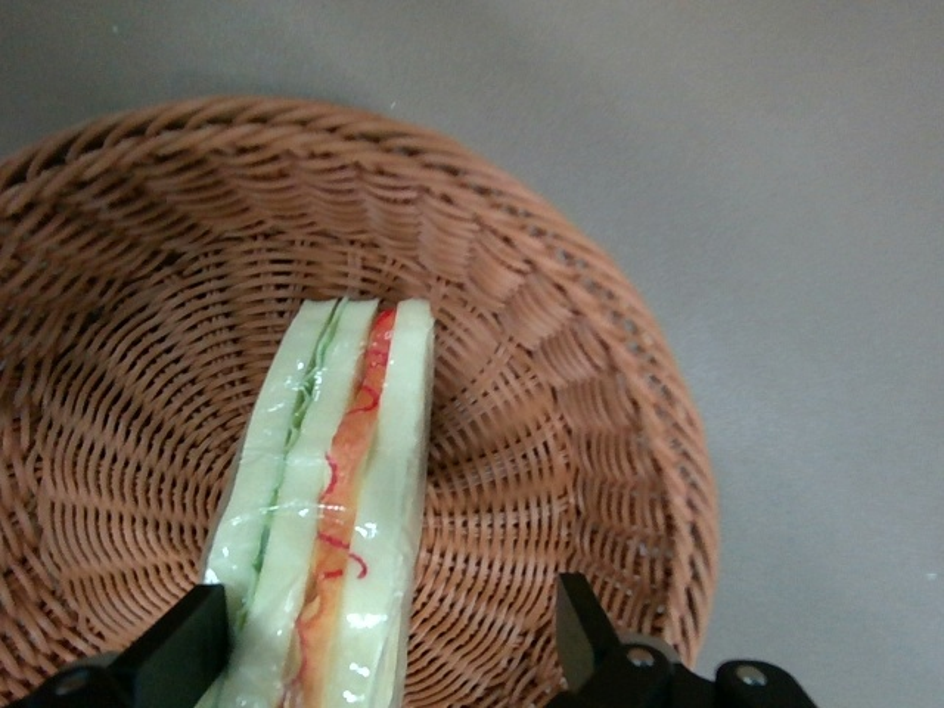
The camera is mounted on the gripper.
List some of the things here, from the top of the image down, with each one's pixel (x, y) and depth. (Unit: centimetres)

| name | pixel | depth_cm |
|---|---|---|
| brown wicker basket | [155, 263] | 21.1 |
| wrapped sandwich | [313, 549] | 14.4 |

